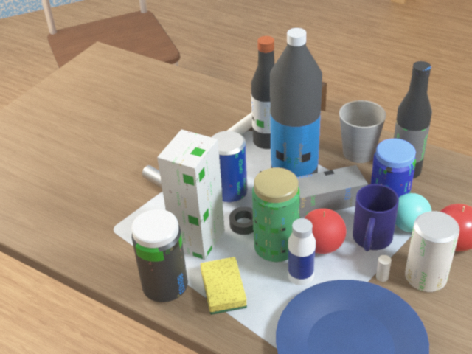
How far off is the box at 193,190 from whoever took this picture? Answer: 1.05 m
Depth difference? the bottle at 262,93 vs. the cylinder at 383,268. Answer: 0.20 m
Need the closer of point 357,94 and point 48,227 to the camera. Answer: Point 48,227
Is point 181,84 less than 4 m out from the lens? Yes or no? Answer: Yes
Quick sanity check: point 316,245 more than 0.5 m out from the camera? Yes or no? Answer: Yes
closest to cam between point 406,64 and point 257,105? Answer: Point 257,105
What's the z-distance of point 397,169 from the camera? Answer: 1.16 m
